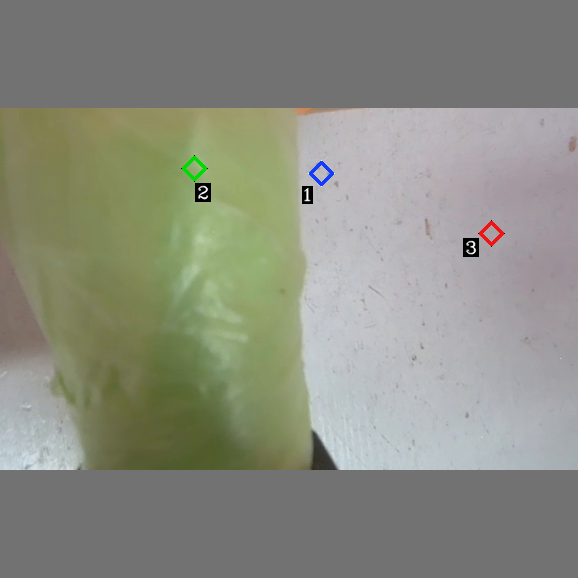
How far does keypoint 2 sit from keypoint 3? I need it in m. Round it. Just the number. 0.21
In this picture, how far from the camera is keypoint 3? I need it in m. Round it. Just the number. 0.24
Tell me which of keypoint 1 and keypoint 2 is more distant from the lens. keypoint 1
